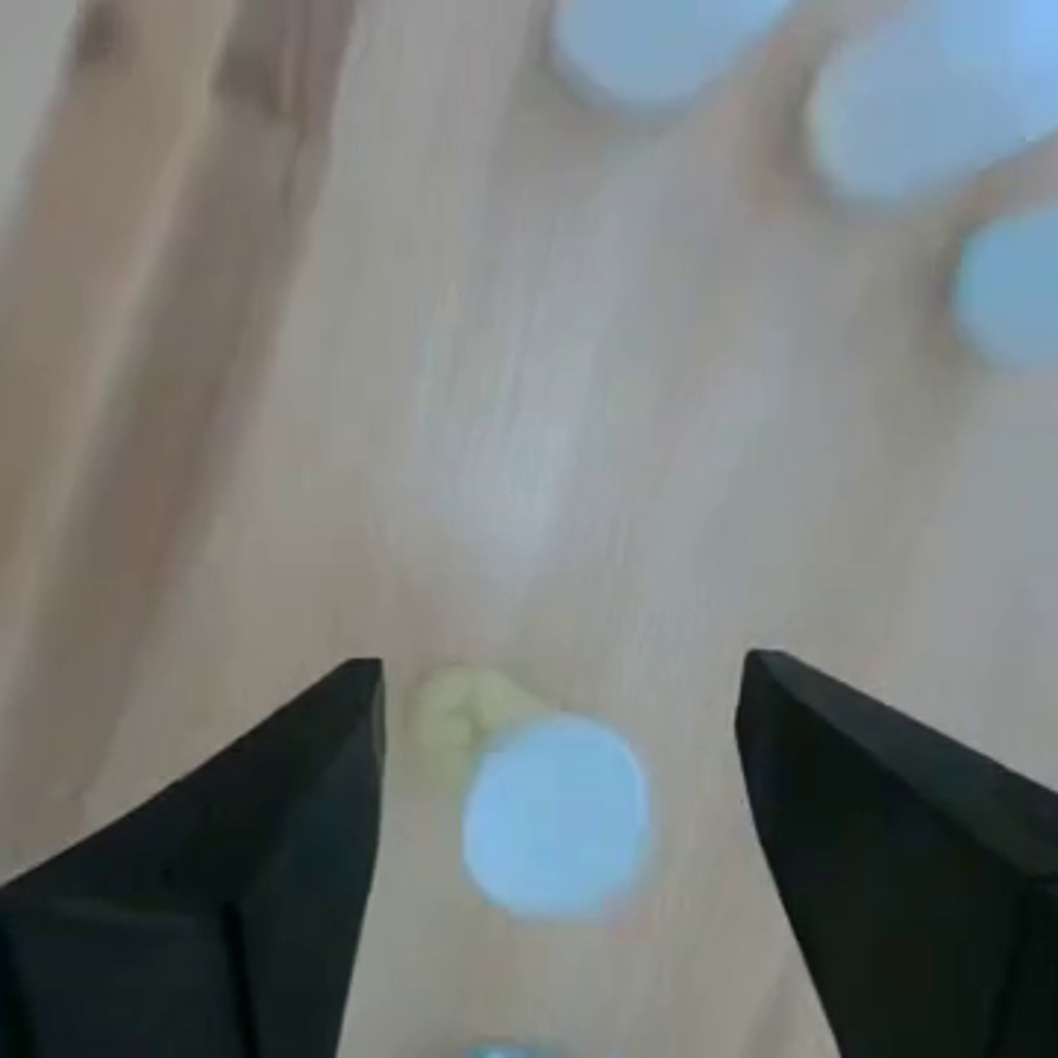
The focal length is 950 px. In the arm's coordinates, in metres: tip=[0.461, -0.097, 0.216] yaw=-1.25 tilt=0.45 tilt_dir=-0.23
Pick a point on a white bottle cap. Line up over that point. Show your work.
White bottle cap: at (556, 818)
Where the gripper would land: (433, 643)
Gap right in the image ≈ 0.004 m
Gap up in the image ≈ -0.017 m
Image right, in the arm's axes = (cos(yaw), sin(yaw)) = (cos(-1.25), sin(-1.25)) = (0.315, -0.949)
Image up, in the arm's axes = (-sin(yaw), cos(yaw)) = (0.949, 0.315)
Move = gap right * image right + gap up * image up = 0.004 * (0.315, -0.949) + (-0.017) * (0.949, 0.315) = (-0.015, -0.009) m
New position = tip + move = (0.461, -0.097) + (-0.015, -0.009) = (0.446, -0.106) m
Length of the move = sqrt((-0.015)^2 + (-0.009)^2) = 0.017 m
Lined up to begin with (within 0.02 m)? 0.017 < 0.02, so yes
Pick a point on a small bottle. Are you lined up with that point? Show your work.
Small bottle: at (974, 74)
Where the gripper would land: (433, 643)
Gap right in the image ≈ 0.079 m
Gap up in the image ≈ 0.095 m
Image right, in the arm's axes = (cos(yaw), sin(yaw)) = (cos(-1.25), sin(-1.25)) = (0.315, -0.949)
Image up, in the arm's axes = (-sin(yaw), cos(yaw)) = (0.949, 0.315)
Move = gap right * image right + gap up * image up = 0.079 * (0.315, -0.949) + 0.095 * (0.949, 0.315) = (0.115, -0.045) m
New position = tip + move = (0.461, -0.097) + (0.115, -0.045) = (0.576, -0.142) m
Length of the move = sqrt(0.115^2 + (-0.045)^2) = 0.123 m
Lined up (within 0.02 m)? 0.123 >= 0.02, so no
